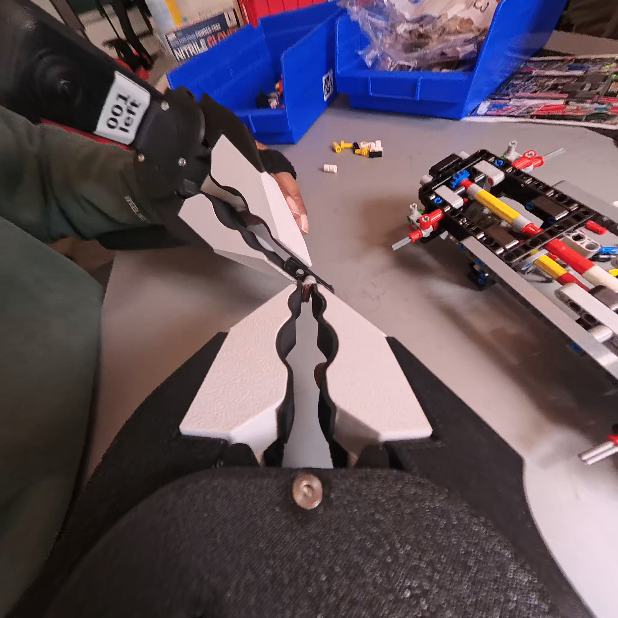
Q1. What's the distance to the table at 386,296 from the camera position? Tell me briefly.
A1. 0.214 m, roughly.

Q2. Quick one: the surface at 574,124 nearer the lens than the instruction booklet at 551,90?
A2. Yep.

Q3. Is the surface at 165,365 more remote from the camera than the surface at 496,46?
A3. Nope.

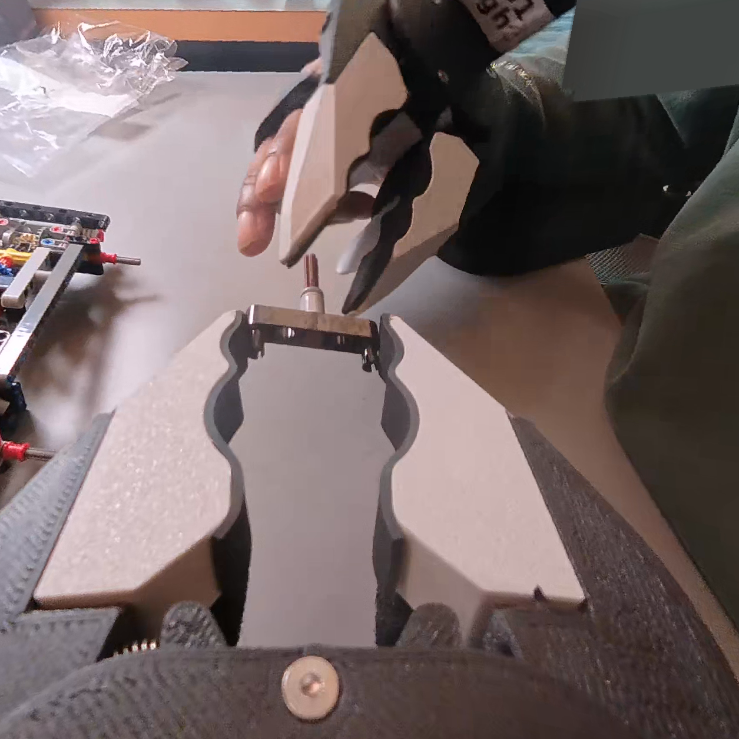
Q4. What's the distance to the grey-and-red axle at 311,287 from the camera position? Tell me briefly.
A4. 0.146 m, roughly.

Q5. Quick one: the surface at 46,281 nearer the lens than the short black beam at 312,325?
A5. Nope.

Q6. Is the surface at 300,131 more remote from the camera than the surface at 441,120?
A6. Nope.

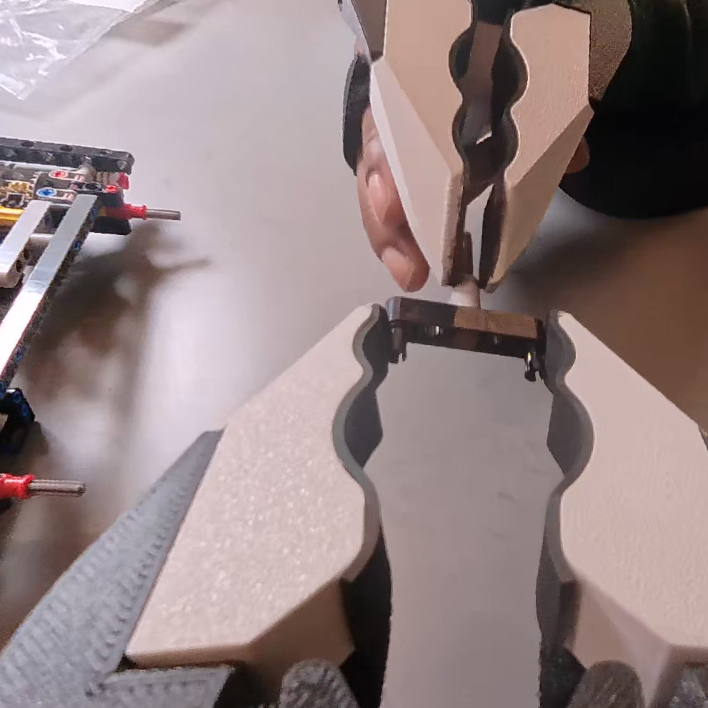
Q7. What's the distance to the short black lego beam at 467,324 from the camera position? Tell me briefly.
A7. 0.131 m, roughly.

Q8. Quick one: the surface at 664,201 nearer the lens than the surface at 386,320?
A8. Nope.

Q9. Is the surface at 519,38 more remote from the camera than the surface at 116,1?
A9. Nope.

